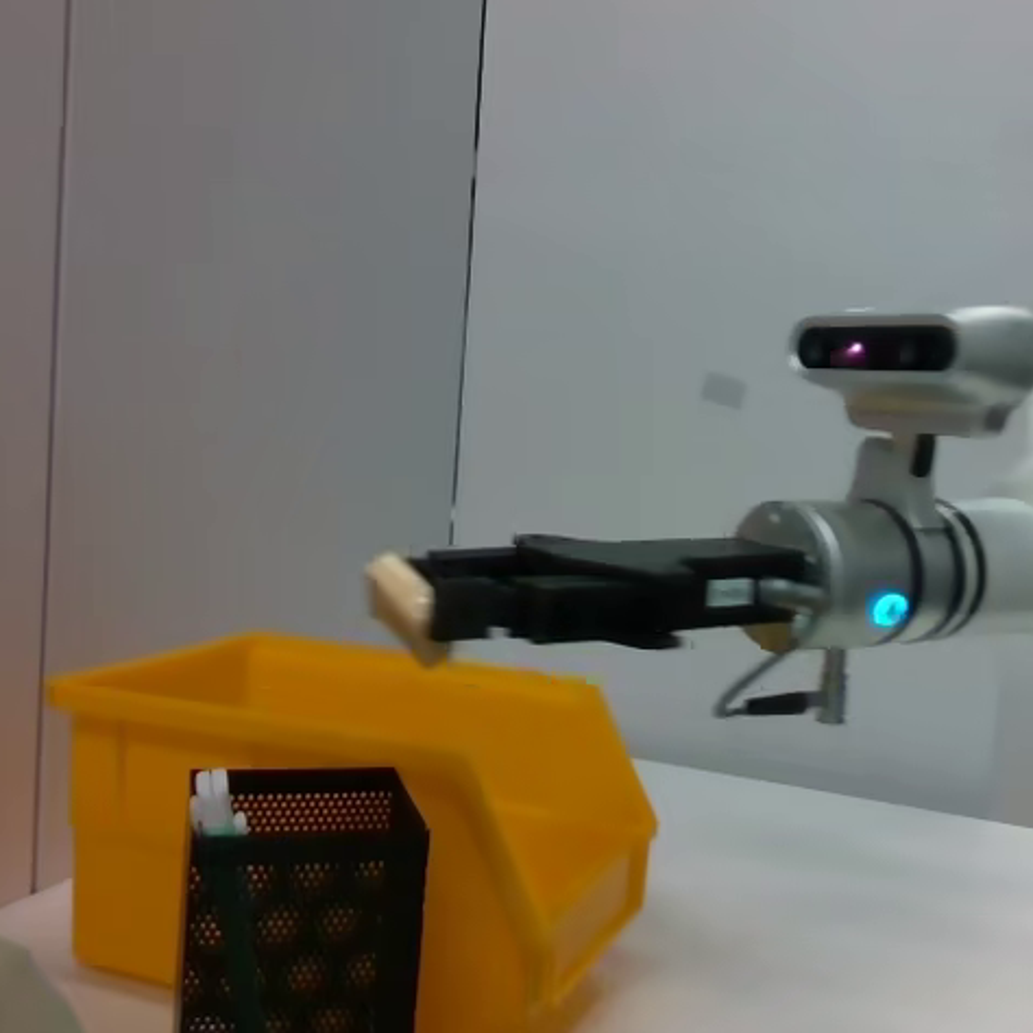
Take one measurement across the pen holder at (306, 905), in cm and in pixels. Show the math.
Real span ≈ 7.1 cm
Edges: (184, 900), (423, 900)
Apparent span = 423 - 184 = 239 px
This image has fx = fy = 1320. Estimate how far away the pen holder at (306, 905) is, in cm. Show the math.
Distance from the camera = focal length × real span / apparent span = 1320 × 7.1 / 239 = 39.2 cm
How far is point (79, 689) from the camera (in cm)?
52.1
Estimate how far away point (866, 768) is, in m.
0.91
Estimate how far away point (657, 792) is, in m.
0.86
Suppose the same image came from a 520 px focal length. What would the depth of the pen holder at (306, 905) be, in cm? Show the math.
Distance from the camera = focal length × real span / apparent span = 520 × 7.1 / 239 = 15.4 cm
